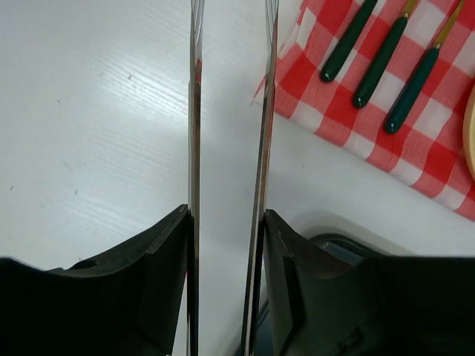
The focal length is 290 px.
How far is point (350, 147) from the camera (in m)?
0.26
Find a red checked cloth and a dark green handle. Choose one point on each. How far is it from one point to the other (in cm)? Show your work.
Red checked cloth: pixel (423, 155), depth ≈ 27.5 cm
Dark green handle: pixel (367, 87), depth ≈ 25.5 cm
Offset in the image plane ≈ 8.6 cm
Depth offset = 27.5 − 25.5 = 2.0 cm
Total distance = √(offset in the image plane² + depth offset²) = √(8.6² + 2.0²) = 8.8 cm
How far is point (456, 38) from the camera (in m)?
0.26
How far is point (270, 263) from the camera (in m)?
0.11
